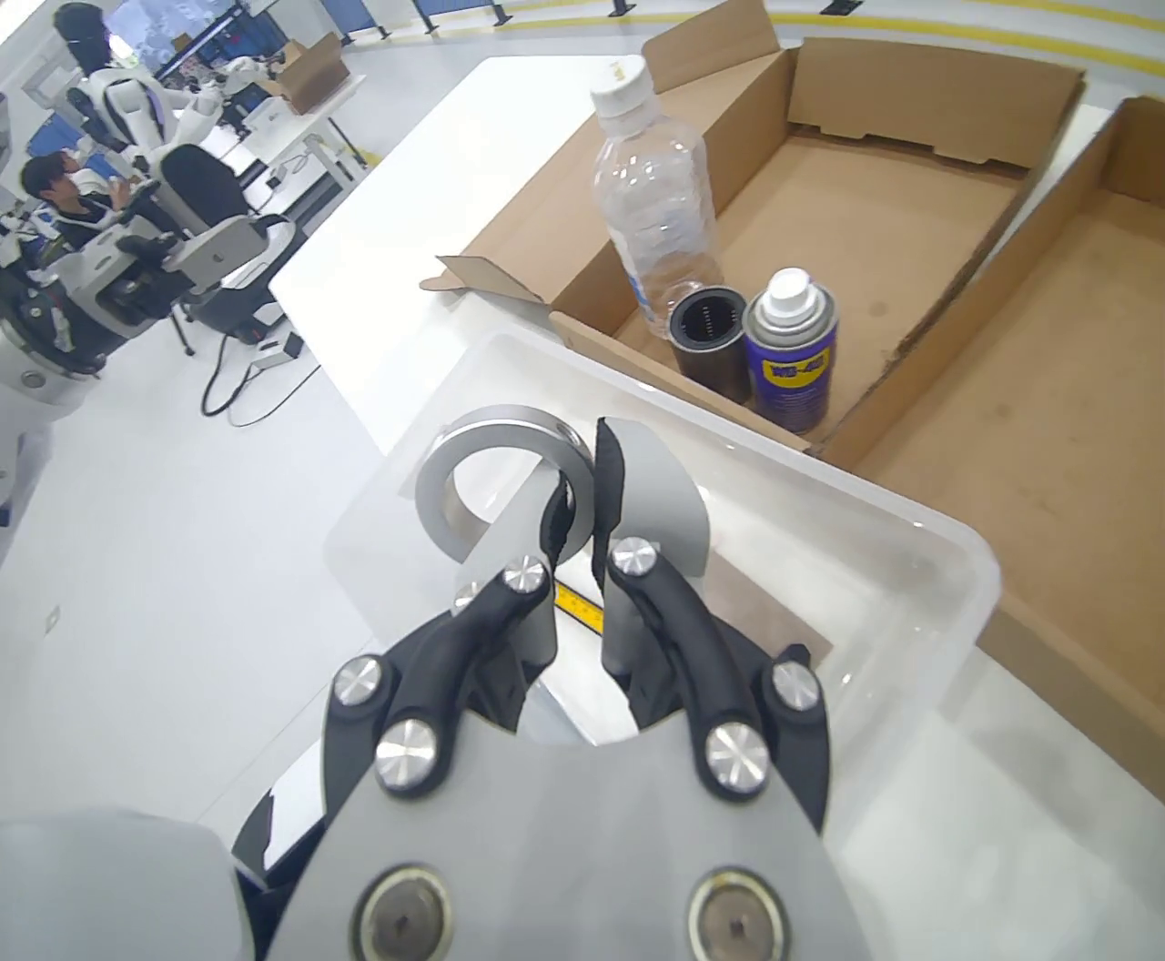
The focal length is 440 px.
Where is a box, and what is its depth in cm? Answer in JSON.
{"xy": [866, 237], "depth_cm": 31.5}
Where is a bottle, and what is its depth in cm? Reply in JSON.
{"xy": [653, 194], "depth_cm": 23.5}
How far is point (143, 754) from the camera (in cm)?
149.6
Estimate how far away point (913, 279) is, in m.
0.288
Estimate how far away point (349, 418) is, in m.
1.801
